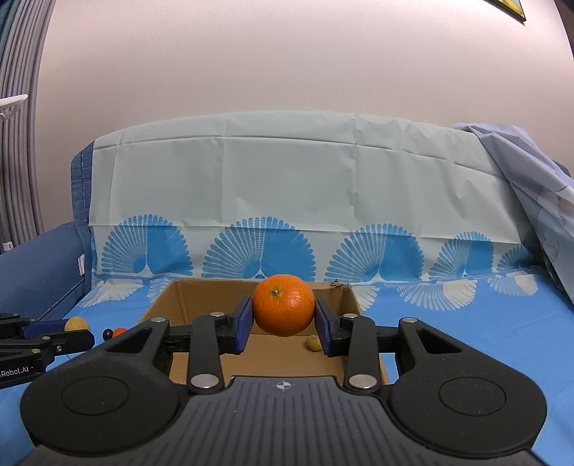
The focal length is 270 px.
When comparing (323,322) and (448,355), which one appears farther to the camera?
(323,322)

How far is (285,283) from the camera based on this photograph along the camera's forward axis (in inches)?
5.30

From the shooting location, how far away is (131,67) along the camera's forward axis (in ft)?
2.170

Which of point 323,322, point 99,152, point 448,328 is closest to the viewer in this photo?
point 323,322

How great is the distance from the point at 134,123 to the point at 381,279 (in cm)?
88.8

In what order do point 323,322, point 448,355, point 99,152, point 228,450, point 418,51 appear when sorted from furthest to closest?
point 418,51
point 99,152
point 323,322
point 448,355
point 228,450

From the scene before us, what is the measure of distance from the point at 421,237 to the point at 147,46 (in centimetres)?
105.3

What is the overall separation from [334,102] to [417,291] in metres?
0.585

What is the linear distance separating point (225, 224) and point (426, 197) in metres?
0.523

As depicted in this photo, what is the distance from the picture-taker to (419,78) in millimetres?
698

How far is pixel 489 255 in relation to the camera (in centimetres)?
66.1

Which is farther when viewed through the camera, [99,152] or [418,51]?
[418,51]

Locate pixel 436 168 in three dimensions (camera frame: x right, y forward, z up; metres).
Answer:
(0.415, 0.631, 0.196)

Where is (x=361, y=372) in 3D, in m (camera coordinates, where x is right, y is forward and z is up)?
(0.020, 0.061, -0.034)

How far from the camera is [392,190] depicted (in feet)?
2.080

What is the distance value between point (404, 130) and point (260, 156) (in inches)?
15.27

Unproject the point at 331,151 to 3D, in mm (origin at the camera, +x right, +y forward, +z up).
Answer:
(114, 622, 218)

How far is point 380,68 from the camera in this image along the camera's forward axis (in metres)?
0.693

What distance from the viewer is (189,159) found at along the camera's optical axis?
610 millimetres

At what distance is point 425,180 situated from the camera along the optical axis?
0.633 metres

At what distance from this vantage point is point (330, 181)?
63.0 centimetres

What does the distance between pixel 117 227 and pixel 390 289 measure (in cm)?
71.7

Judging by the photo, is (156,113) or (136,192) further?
(156,113)
